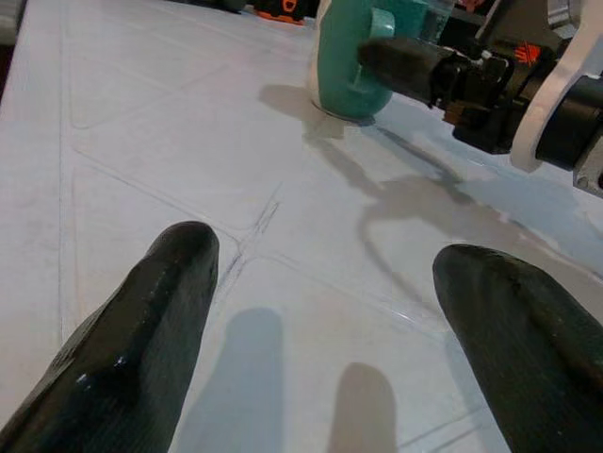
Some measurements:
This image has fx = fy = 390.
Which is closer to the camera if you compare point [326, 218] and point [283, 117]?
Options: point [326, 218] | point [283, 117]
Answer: point [326, 218]
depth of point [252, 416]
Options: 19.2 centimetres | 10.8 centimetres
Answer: 10.8 centimetres
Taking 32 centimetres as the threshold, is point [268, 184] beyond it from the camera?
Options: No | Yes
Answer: No
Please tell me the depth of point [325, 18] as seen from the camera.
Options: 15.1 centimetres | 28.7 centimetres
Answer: 28.7 centimetres
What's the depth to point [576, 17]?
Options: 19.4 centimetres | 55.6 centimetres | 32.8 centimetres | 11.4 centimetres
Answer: 19.4 centimetres
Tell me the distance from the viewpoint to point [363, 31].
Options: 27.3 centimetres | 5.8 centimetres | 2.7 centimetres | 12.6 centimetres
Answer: 27.3 centimetres
